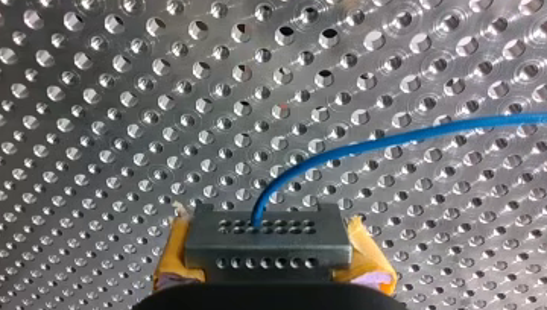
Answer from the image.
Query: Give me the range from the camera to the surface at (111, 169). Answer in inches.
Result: About 10.7 inches.
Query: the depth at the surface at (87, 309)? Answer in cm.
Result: About 36.5 centimetres.
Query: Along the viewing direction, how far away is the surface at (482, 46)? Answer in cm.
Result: About 20.5 centimetres.
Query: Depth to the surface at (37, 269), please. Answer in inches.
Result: About 13.4 inches.
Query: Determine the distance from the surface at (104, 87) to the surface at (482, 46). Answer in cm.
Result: About 18.2 centimetres.
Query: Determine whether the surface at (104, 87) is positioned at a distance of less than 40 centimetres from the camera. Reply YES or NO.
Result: YES.
